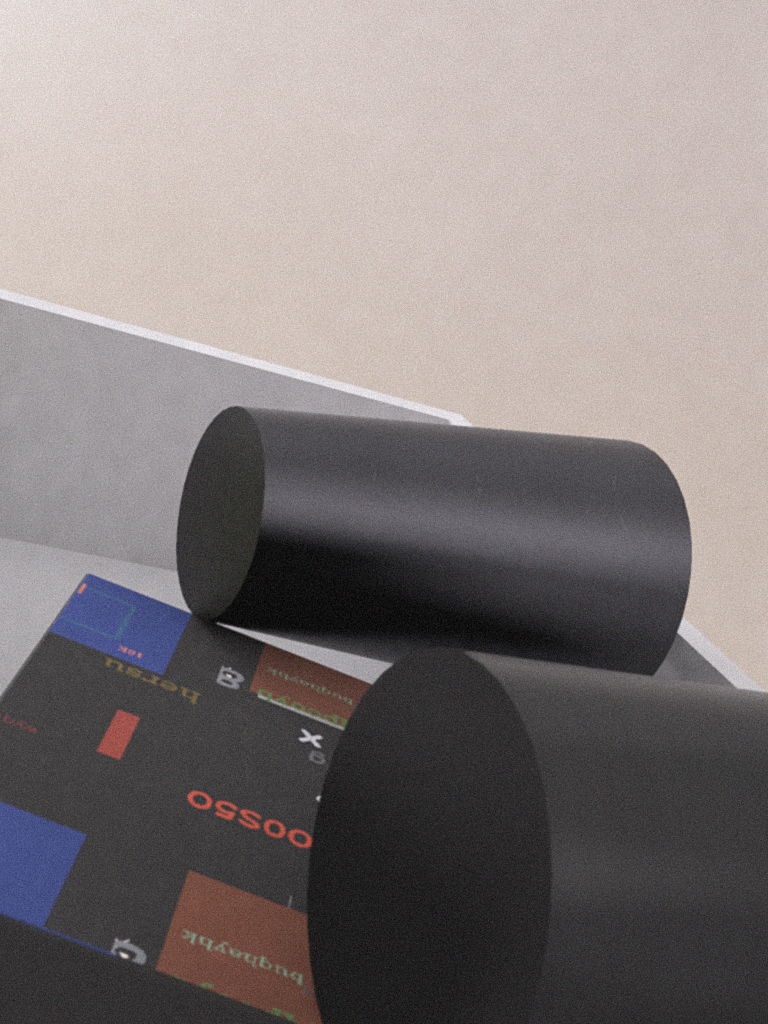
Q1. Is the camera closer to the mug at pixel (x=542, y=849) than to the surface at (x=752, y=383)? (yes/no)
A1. yes

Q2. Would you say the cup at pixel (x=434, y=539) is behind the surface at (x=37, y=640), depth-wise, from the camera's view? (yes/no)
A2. no

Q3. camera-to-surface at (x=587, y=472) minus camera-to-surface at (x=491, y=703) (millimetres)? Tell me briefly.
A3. The surface at (x=587, y=472) sits 164 mm further back.

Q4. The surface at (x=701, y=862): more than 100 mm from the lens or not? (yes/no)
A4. yes

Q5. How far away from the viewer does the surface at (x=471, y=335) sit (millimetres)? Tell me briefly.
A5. Roughly 847 mm.

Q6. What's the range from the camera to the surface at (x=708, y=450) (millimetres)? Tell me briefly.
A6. 842 mm or so.

